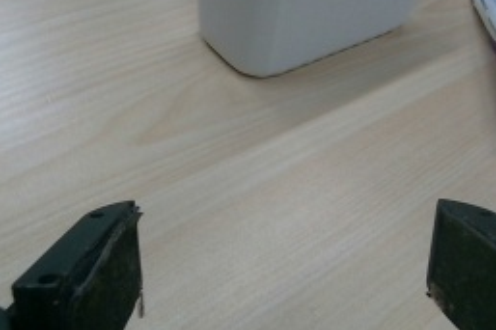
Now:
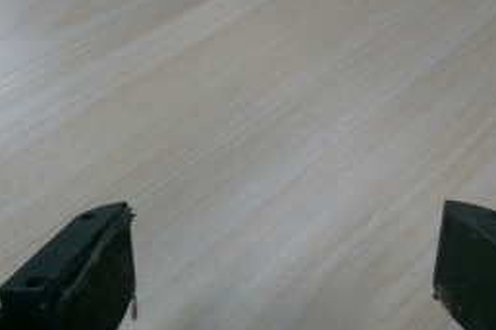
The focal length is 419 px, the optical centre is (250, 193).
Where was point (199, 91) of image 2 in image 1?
[272, 234]
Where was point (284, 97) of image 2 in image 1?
[353, 252]
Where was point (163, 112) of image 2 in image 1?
[237, 253]
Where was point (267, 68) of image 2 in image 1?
[336, 217]
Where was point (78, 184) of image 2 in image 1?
[152, 322]
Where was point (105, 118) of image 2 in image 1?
[181, 251]
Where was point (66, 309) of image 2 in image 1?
on the gripper
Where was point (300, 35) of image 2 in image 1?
[367, 186]
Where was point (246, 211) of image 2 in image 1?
out of view
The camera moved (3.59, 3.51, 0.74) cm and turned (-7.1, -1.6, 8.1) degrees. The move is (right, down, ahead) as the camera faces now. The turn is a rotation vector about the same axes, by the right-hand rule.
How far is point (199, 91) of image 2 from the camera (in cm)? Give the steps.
Match in image 1: (272, 234)
Lens distortion: small
Without the rotation = (272, 234) rotated by (7.1, 1.6, -8.1) degrees = (286, 178)
Shift in x = 286 - 199 = 87 px
Pixels from centre = 286 - 250 = 36 px
Depth = (focal length * move right - pixels from centre * move ahead) / shift = (419 * 3.59 - 36 * 0.74) / 87 = (1504.21 - 26.64) / 87 = 1477.57 / 87 = 17.0 cm
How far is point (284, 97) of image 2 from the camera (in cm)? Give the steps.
Match in image 1: (353, 252)
Lens distortion: small
Without the rotation = (353, 252) rotated by (7.1, 1.6, -8.1) degrees = (368, 184)
Shift in y = 184 - 97 = 87 px
Pixels from centre = 184 - 193 = -9 px
Depth = (focal length * move down - pixels from centre * move ahead) / shift = (419 * 3.51 - (-9) * 0.74) / 87 = (1470.69 - (-6.66)) / 87 = 1477.35 / 87 = 17.0 cm
